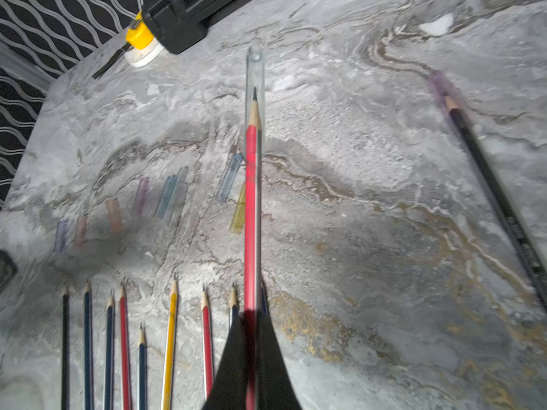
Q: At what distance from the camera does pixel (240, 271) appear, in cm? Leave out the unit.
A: 19.9
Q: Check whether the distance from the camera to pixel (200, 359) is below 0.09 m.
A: No
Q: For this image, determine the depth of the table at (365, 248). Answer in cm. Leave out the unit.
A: 16.6
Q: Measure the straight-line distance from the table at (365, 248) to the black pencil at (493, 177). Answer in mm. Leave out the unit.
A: 83
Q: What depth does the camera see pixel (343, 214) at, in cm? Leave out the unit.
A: 17.8
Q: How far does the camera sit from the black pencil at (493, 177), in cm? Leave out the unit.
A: 14.7
